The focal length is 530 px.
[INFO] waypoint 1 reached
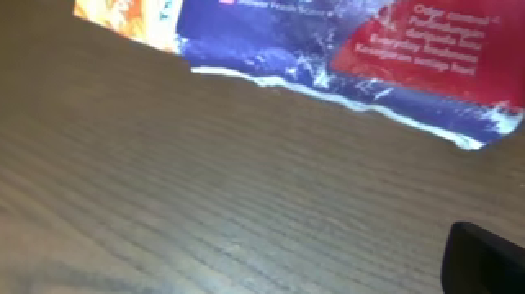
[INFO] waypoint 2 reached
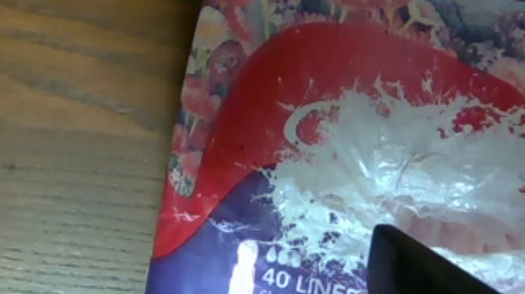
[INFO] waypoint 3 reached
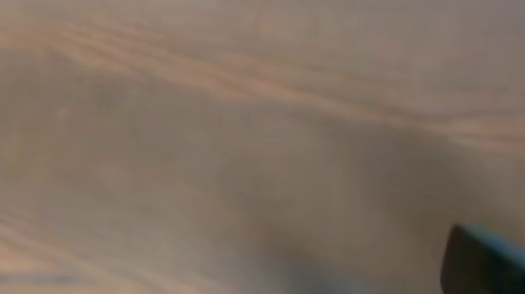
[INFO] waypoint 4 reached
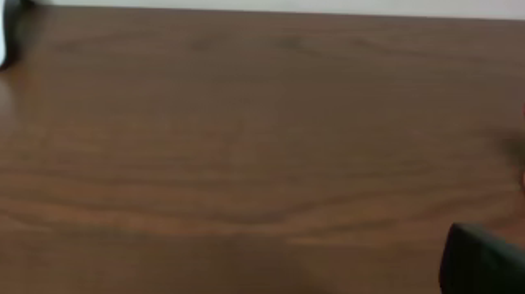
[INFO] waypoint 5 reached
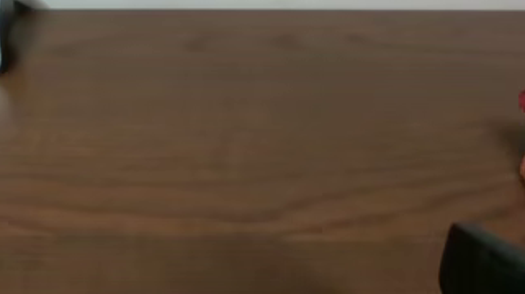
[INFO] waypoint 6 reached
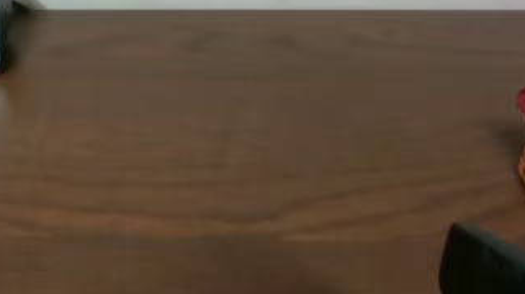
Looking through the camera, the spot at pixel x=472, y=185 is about 39 centimetres away.
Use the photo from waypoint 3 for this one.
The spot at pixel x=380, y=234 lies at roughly 38 centimetres from the camera.
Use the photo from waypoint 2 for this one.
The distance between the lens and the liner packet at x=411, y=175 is 15 centimetres.
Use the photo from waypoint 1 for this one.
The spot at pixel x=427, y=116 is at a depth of 20 centimetres.
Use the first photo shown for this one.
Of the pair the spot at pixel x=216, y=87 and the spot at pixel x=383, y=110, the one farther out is the spot at pixel x=216, y=87.
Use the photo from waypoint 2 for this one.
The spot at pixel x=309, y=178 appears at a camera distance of 15 centimetres.
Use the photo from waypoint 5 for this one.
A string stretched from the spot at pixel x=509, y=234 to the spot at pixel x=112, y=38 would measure 38 centimetres.
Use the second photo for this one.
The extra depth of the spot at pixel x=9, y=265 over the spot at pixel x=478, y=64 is 4 centimetres.
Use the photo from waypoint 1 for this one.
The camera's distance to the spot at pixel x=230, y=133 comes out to 27 centimetres.
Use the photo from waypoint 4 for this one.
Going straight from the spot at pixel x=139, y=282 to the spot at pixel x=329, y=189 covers 15 centimetres.
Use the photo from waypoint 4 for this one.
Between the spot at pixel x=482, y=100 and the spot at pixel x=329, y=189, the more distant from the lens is the spot at pixel x=482, y=100.
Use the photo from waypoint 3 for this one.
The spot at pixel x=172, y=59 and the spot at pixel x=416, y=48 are 21 centimetres apart.
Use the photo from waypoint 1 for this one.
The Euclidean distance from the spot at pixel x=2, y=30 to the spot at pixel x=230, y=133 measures 17 centimetres.
